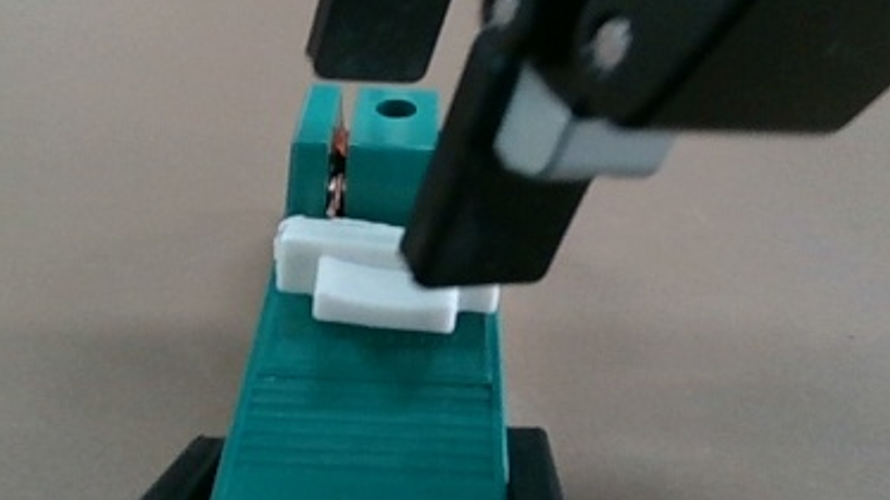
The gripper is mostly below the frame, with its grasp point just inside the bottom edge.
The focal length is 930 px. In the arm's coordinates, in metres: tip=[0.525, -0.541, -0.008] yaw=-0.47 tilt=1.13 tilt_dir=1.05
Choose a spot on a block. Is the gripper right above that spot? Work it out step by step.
Block: pixel (372, 410)
Going straight down, the gripper lands at: (366, 480)
Offset right in the image ≈ 0.000 m
Offset up in the image ≈ -0.013 m (measured parallel to the ground, though from here the point appears above the landing spot)
Image right, in the arm's axes = (cos(yaw), sin(yaw)) = (cos(-0.47), sin(-0.47)) = (0.892, -0.453)
Image up, in the arm's axes = (-sin(yaw), cos(yaw)) = (0.453, 0.892)
Move = offset right × image right + offset up × image up = 0.000 × (0.892, -0.453) + (-0.013) × (0.453, 0.892) = (-0.006, -0.012) m
Target = tip + move = (0.525, -0.541) + (-0.006, -0.012) = (0.519, -0.553) m
Length of the move = √((-0.006)² + (-0.012)²) = 0.013 m
Lined up (within 0.02 m)? 0.013 < 0.02, so yes
